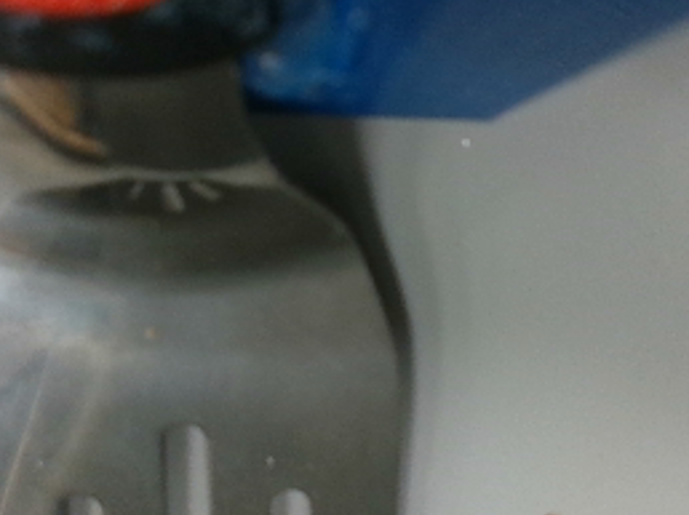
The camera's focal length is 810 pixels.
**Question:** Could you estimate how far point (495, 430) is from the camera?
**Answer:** Looks like 8.7 cm.

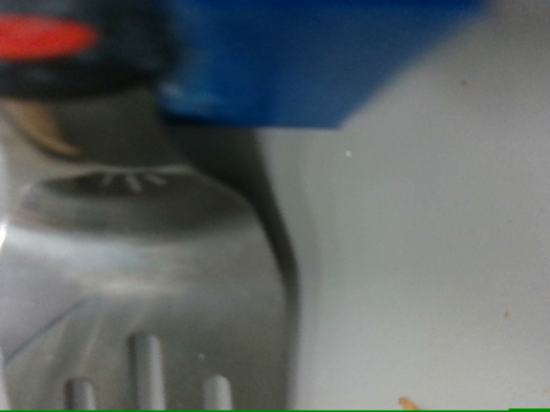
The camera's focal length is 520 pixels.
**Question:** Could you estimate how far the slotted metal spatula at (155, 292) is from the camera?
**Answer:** Looks like 7.6 cm.

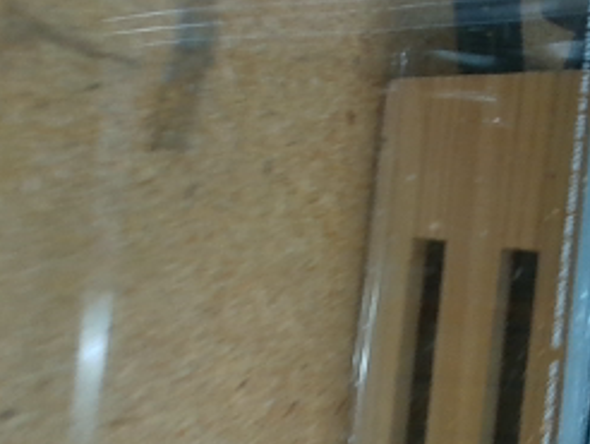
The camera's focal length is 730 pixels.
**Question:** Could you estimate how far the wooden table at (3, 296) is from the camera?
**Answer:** Looks like 12.7 cm.

